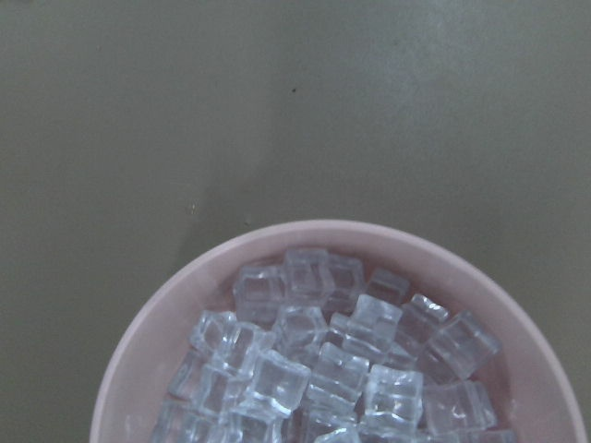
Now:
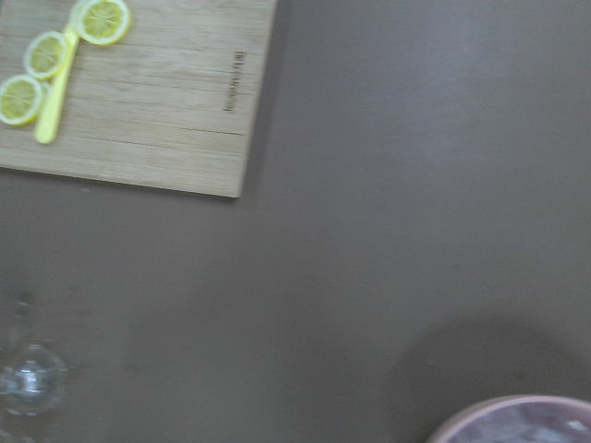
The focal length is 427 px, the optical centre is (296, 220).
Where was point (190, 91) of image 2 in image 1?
out of view
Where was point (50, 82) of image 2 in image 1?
out of view
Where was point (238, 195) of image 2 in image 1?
out of view
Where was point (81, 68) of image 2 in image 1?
out of view
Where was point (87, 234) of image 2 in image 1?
out of view
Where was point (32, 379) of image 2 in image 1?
out of view
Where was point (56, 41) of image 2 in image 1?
out of view
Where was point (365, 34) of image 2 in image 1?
out of view
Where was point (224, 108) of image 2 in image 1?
out of view
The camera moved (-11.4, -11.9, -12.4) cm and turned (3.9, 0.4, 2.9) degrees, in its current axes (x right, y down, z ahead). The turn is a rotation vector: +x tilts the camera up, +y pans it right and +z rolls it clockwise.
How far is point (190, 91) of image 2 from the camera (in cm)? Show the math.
Same point in image 1: out of view, so can't triangulate
Depth by eye ≈ 44.7 cm
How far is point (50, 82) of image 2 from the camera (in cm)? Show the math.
Same point in image 1: out of view, so can't triangulate
Depth by eye ≈ 46.2 cm
